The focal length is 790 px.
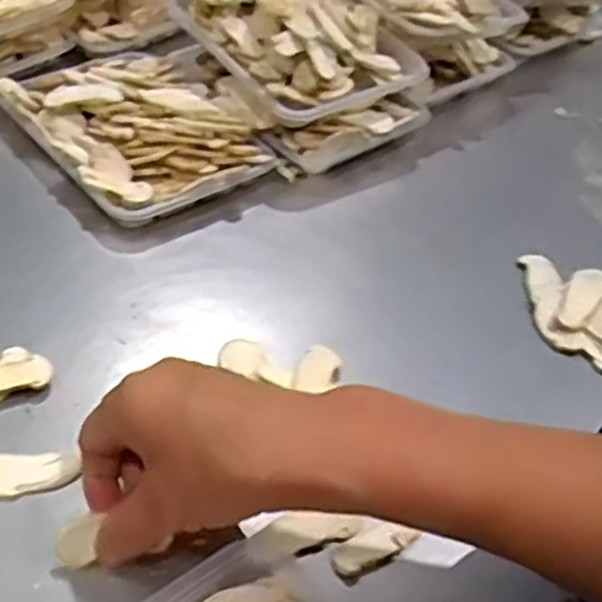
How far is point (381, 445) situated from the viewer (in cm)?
28.6

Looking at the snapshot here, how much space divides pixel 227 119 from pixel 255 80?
0.105 feet

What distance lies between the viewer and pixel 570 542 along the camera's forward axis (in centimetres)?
28.4

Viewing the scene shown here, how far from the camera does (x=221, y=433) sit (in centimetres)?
29.0

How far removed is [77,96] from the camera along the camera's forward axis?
0.555 meters

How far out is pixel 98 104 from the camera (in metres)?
0.548

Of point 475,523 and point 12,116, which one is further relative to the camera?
point 12,116

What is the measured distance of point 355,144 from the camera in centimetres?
58.3

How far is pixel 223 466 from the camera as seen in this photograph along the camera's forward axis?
290 millimetres

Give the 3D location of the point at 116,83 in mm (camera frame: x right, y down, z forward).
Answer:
(-133, -156, 565)

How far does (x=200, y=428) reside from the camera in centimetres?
29.2

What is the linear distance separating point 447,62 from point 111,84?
0.277 meters

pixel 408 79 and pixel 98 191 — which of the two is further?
pixel 408 79

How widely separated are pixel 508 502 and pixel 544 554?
2.7 cm

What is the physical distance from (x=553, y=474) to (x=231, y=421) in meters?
0.116

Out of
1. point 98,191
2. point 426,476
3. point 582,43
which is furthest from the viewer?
point 582,43

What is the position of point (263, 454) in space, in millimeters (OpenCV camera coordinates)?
(-14, 57, 288)

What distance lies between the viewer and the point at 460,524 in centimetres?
28.7

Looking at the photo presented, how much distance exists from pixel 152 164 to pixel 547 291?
0.877ft

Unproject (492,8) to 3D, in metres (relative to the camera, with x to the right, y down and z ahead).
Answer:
(0.152, -0.235, 0.671)

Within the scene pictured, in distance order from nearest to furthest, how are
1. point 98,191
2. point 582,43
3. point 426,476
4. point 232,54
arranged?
point 426,476 → point 98,191 → point 232,54 → point 582,43

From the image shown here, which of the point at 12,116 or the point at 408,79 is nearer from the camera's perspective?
the point at 12,116

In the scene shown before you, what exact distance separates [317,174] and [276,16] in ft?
0.366
